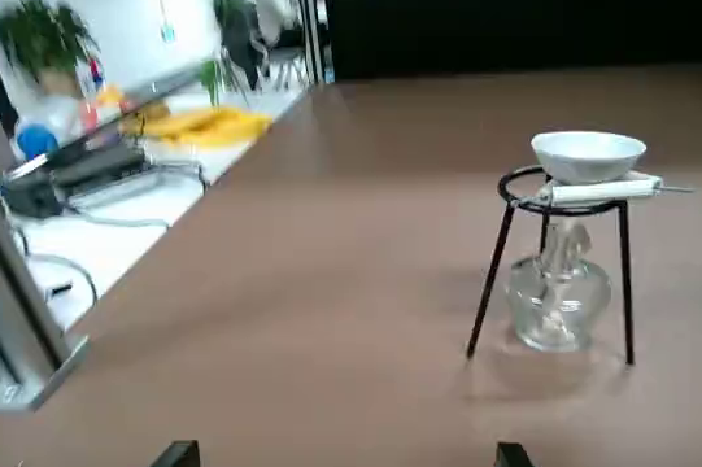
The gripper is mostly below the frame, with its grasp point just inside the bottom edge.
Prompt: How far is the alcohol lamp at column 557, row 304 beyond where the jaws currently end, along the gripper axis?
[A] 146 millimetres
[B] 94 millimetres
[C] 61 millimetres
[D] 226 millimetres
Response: [D]

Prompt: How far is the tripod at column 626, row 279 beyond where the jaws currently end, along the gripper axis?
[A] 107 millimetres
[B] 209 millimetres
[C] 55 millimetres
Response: [B]

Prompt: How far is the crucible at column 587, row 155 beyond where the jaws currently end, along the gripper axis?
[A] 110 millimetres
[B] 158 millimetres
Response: [B]

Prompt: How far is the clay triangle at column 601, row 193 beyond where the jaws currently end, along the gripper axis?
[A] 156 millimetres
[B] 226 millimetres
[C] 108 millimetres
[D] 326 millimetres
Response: [A]

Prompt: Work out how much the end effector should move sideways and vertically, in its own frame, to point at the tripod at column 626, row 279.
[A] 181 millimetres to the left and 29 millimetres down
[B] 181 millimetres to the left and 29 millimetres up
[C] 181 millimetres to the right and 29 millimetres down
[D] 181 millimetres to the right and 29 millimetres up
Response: [D]

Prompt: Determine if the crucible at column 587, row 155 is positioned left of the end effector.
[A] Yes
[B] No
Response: [B]

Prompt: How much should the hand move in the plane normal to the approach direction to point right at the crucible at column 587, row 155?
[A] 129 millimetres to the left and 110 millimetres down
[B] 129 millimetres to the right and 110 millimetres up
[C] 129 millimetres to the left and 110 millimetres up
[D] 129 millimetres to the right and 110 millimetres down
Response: [B]

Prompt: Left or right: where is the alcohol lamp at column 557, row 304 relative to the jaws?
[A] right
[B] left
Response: [A]

